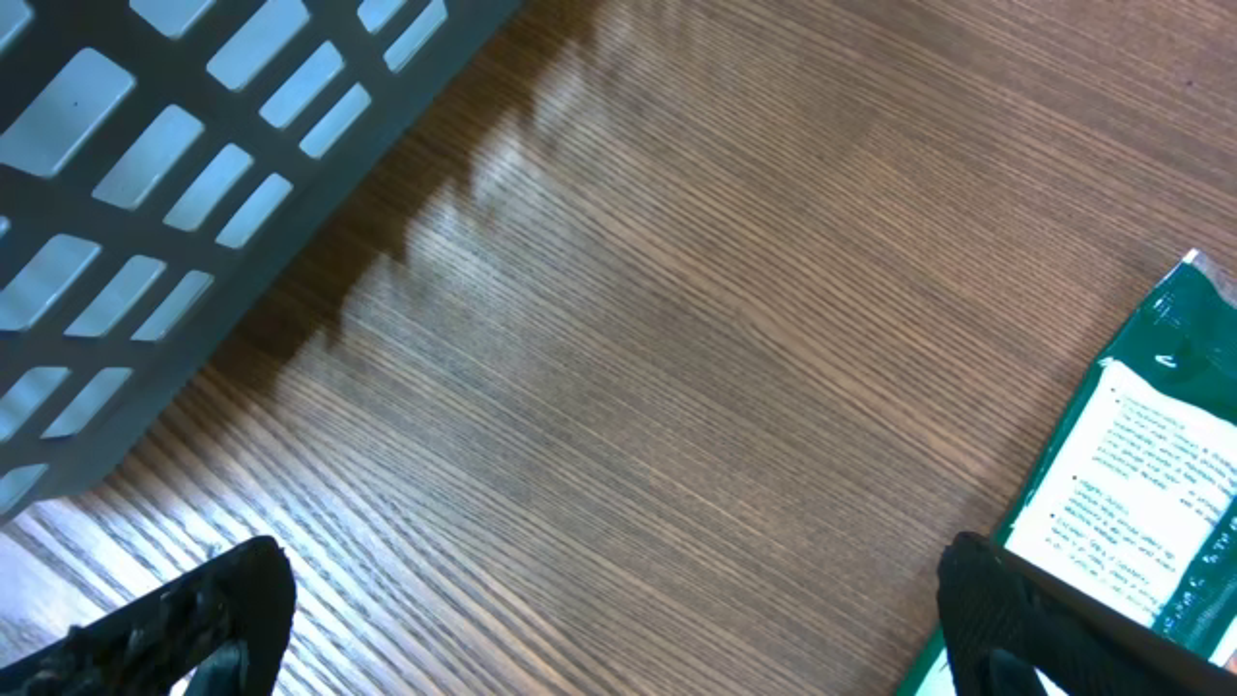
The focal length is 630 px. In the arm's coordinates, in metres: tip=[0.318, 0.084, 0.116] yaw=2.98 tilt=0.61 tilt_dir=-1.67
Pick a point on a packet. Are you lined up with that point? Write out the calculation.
Packet: pixel (1123, 513)
Spot straight below the gripper: (631, 499)
Offset right in the image ~ 0.161 m
Offset up in the image ~ -0.002 m
Image right, in the arm's axes = (cos(yaw), sin(yaw)) = (cos(2.98), sin(2.98)) = (-0.987, 0.161)
Image up, in the arm's axes = (-sin(yaw), cos(yaw)) = (-0.161, -0.987)
Move = offset right * image right + offset up * image up = 0.161 * (-0.987, 0.161) + (-0.002) * (-0.161, -0.987) = (-0.159, 0.028) m
New position = tip + move = (0.318, 0.084) + (-0.159, 0.028) = (0.159, 0.112) m
Length of the move = sqrt((-0.159)**2 + 0.028**2) = 0.161 m
Lined up (within 0.02 m)? 0.161 >= 0.02, so no
